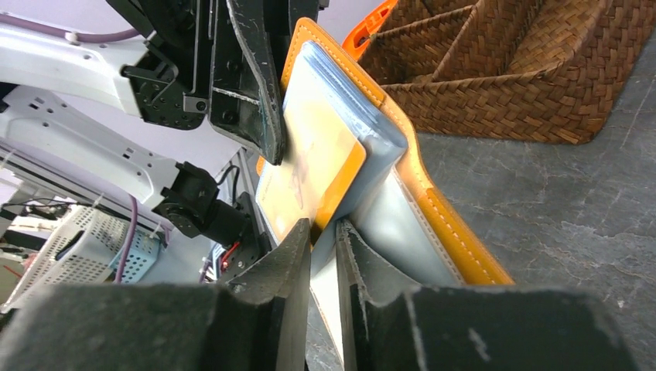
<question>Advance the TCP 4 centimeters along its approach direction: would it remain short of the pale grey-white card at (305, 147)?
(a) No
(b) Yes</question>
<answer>a</answer>
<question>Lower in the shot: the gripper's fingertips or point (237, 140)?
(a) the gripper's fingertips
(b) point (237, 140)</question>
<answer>a</answer>
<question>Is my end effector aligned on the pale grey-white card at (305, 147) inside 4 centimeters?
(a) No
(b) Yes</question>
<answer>b</answer>
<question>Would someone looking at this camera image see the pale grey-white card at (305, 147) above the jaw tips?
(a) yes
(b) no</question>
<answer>a</answer>
